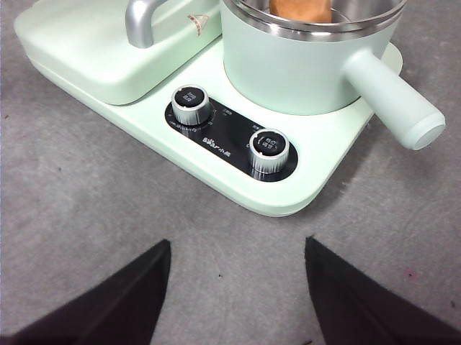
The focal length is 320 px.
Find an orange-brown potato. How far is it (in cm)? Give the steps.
Pixel: (315, 11)
Endpoints: (270, 11), (330, 11)
Size in pixels = 330 - 270 = 60 px
Real size ~ 5.4 cm
Depth = focal length * real size / size in pixels = 320 * 5.4 / 60 = 28.8 cm
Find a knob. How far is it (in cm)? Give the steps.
Pixel: (189, 100)
Endpoints: (186, 85), (195, 124)
Size in pixels = sqrt((195 - 186)**2 + (124 - 85)**2) = 40 px
Real size ~ 3.7 cm
Depth = focal length * real size / size in pixels = 320 * 3.7 / 40 = 29.6 cm
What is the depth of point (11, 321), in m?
0.259
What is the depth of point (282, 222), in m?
0.306
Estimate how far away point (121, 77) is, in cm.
28.9
